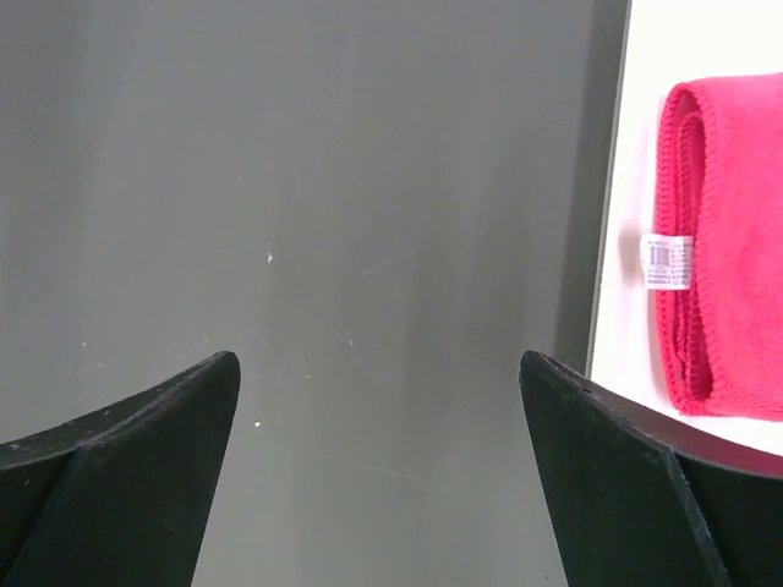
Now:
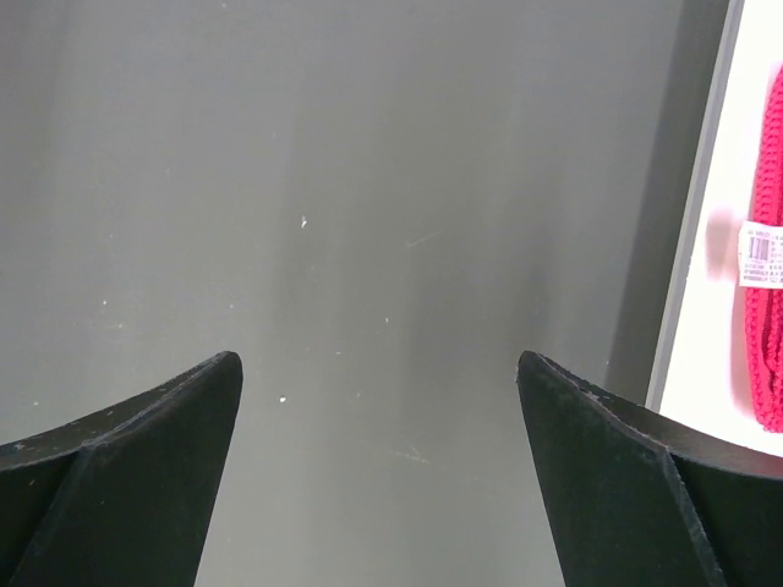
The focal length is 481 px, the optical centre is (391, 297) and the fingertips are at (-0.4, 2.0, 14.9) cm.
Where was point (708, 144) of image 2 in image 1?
[612, 164]
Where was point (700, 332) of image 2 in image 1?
[620, 332]
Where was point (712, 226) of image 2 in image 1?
[623, 239]
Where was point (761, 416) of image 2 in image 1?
[676, 402]
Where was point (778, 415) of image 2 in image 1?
[691, 400]
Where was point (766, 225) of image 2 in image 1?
[665, 236]
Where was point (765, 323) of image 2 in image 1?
[674, 320]
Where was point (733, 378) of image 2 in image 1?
[652, 370]
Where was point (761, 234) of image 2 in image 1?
[660, 243]
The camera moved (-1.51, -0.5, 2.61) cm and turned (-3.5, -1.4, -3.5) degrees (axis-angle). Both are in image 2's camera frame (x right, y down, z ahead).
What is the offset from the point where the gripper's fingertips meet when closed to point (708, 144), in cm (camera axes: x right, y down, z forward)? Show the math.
In image 1: (612, 164)
Lens distortion: small
Without the rotation = (612, 164) rotated by (3.5, 1.4, 3.5) degrees = (640, 145)
Parallax in x = 640 − 708 = -68 px
Pixels from centre = 640 − 391 = 249 px
Depth = (focal length × move right − pixels from centre × move ahead) ÷ parallax = (481 × (-1.51) − 249 × 2.61) ÷ (-68) = (-726.31 − 649.89) ÷ (-68) = -1376.2 ÷ (-68) = 20.2 cm
Right of the camera ≈ 13.5 cm
Down from the camera ≈ -6.5 cm
Offset = (right, down, depth) − fingertips = (13.5, -6.5, 20.2) − (-0.4, 2.0, 14.9) = (13.9, -8.5, 5.3) cm
Between the fingers? no
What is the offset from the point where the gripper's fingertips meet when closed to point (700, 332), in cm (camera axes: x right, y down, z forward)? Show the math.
In image 1: (620, 332)
Lens distortion: small
Without the rotation = (620, 332) rotated by (3.5, 1.4, 3.5) degrees = (632, 317)
Parallax in x = 632 − 700 = -68 px
Pixels from centre = 632 − 391 = 241 px
Depth = (focal length × move right − pixels from centre × move ahead) ÷ parallax = (481 × (-1.51) − 241 × 2.61) ÷ (-68) = (-726.31 − 629.01) ÷ (-68) = -1355.32 ÷ (-68) = 19.9 cm
Right of the camera ≈ 12.9 cm
Down from the camera ≈ 1.5 cm
Offset = (right, down, depth) − fingertips = (12.9, 1.5, 19.9) − (-0.4, 2.0, 14.9) = (13.3, -0.5, 5.0) cm
Between the fingers? no
